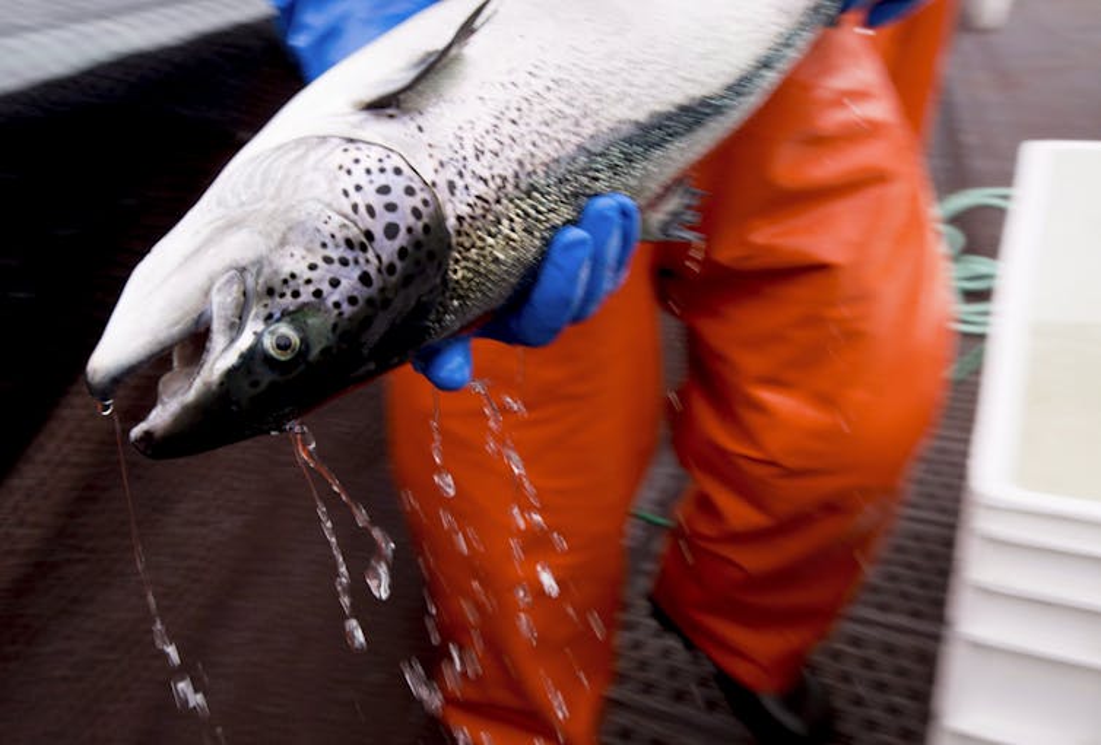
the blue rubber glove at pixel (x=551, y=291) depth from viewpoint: 1.007 m
